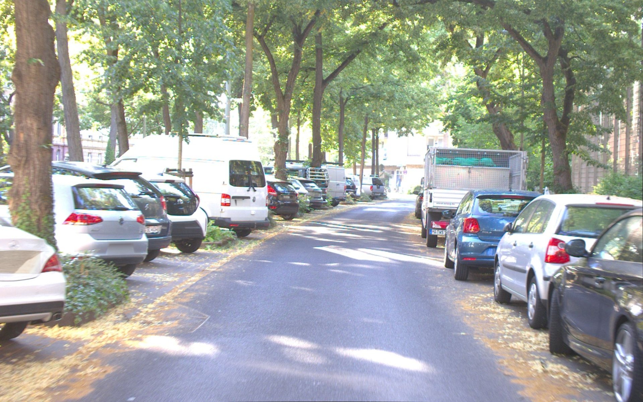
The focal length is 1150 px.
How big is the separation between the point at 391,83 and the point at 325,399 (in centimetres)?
5830

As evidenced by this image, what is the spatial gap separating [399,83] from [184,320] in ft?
183

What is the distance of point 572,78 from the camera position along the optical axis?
1463 inches

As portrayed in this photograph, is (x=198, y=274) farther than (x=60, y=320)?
Yes

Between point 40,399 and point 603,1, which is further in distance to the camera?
point 603,1

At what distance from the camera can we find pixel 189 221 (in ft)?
70.4

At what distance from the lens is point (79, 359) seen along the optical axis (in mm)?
10048

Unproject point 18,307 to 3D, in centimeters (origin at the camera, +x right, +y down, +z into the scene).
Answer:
(-246, 90, 936)

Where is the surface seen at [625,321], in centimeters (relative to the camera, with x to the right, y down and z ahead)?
(212, 85, 795)

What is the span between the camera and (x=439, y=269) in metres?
20.2

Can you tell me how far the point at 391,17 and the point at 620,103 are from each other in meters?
16.5

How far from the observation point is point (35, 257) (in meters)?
9.71

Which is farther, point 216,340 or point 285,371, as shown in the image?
point 216,340

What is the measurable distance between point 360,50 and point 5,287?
153 feet

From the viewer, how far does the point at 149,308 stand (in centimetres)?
1384

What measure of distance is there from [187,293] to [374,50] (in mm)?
39144

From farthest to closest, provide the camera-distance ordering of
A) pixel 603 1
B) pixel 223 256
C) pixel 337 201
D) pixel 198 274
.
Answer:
pixel 337 201
pixel 603 1
pixel 223 256
pixel 198 274

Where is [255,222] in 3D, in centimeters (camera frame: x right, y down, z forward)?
(-152, 60, 2752)

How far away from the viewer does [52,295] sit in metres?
9.69

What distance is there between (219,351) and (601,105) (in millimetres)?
32684

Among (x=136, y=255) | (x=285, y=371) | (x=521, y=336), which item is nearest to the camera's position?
(x=285, y=371)

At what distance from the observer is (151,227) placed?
1632cm

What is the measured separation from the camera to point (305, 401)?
8127 millimetres
